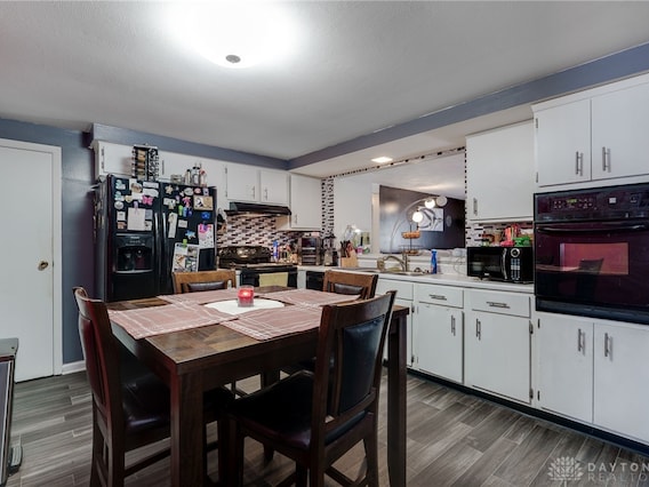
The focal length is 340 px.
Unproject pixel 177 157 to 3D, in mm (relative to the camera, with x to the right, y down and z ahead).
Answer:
(-1520, -890, 3467)

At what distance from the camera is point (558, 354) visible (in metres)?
2.26

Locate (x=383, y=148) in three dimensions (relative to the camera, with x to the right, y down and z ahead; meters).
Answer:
(0.58, -0.95, 3.43)

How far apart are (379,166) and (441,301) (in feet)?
6.44

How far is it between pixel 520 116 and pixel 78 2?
2.80 m

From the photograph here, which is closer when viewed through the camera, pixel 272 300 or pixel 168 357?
pixel 168 357

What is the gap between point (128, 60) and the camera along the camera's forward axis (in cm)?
199

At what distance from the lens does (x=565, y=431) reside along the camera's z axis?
2.25 metres

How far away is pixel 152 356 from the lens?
1.09 meters

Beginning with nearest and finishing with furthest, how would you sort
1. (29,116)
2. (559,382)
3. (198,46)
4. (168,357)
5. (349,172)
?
1. (168,357)
2. (198,46)
3. (559,382)
4. (29,116)
5. (349,172)

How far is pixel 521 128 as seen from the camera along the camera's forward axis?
2673mm

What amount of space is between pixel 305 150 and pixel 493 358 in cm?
283

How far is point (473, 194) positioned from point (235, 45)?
7.07ft

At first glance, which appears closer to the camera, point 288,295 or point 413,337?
point 288,295

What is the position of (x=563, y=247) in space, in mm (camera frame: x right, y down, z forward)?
(1534, 27, 2266)

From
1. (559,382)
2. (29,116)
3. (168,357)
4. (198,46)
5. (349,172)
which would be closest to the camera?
(168,357)

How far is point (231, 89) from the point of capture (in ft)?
7.90

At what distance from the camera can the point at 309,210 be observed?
4616 mm

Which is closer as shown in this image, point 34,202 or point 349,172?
point 34,202

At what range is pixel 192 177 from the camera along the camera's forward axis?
3409 mm

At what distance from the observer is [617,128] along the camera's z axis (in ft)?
6.78

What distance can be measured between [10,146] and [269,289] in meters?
2.66

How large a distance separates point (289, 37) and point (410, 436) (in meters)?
2.43
